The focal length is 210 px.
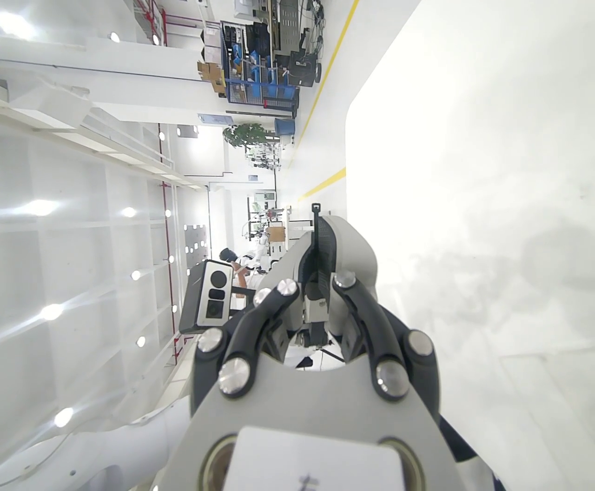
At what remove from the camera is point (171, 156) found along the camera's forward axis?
6.485m

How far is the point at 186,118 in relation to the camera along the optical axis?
470.8 cm

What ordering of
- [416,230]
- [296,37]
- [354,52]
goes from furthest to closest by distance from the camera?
[296,37]
[354,52]
[416,230]

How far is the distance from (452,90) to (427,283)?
25.6 centimetres

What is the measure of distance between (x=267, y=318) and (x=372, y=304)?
40 millimetres

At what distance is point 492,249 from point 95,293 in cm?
625.7

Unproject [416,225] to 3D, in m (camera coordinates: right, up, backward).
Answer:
(0.158, 0.007, -0.321)

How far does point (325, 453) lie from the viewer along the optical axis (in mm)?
44

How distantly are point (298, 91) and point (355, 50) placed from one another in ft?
8.509

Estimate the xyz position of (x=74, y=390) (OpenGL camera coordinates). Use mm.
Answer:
(-4239, -2826, -3605)

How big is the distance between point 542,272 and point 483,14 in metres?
0.271

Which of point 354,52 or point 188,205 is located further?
point 188,205

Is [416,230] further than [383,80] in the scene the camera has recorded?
No

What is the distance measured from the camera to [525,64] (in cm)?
18.5

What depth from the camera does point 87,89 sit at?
3.892 m

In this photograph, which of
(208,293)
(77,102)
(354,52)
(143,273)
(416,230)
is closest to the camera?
(208,293)

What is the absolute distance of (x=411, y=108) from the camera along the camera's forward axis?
0.333 metres

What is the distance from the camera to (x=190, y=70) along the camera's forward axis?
4264 mm

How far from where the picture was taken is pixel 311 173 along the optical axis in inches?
148.43

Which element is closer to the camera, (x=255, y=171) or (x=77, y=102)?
(x=77, y=102)

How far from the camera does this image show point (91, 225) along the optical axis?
4.291m

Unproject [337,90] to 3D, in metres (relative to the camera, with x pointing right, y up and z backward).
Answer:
(0.272, 1.728, -2.560)

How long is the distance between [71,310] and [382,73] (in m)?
5.965
